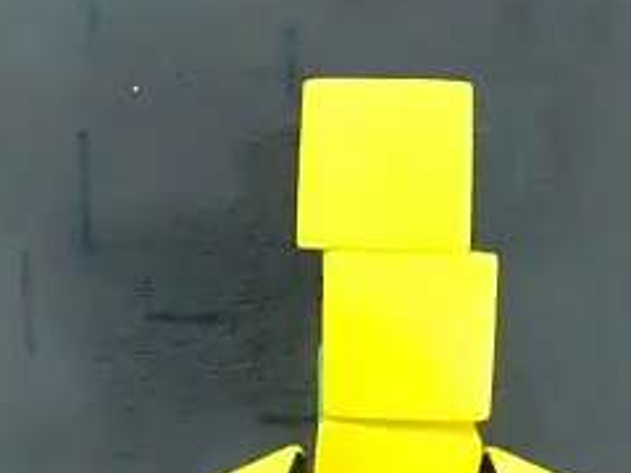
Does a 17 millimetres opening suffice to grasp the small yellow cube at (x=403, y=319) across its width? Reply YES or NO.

NO

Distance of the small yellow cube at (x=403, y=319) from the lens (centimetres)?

10

